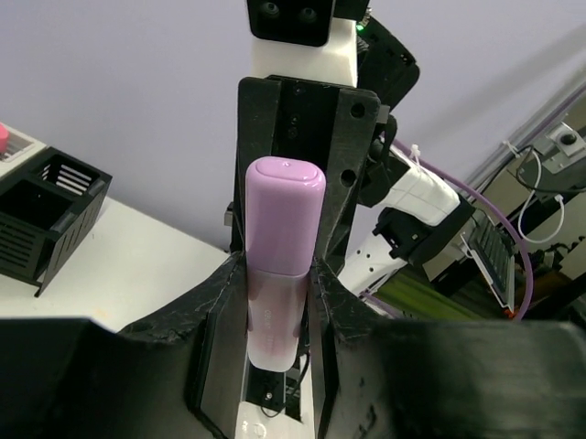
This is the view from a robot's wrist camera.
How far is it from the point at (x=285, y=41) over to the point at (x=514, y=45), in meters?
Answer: approximately 0.631 meters
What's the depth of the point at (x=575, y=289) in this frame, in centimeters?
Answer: approximately 337.2 centimeters
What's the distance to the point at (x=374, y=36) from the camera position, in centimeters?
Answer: approximately 23.8 centimeters
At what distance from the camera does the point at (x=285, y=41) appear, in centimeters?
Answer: approximately 18.9 centimeters
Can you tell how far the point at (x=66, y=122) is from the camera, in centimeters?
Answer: approximately 72.4 centimeters
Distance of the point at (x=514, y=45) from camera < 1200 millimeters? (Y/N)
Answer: Y
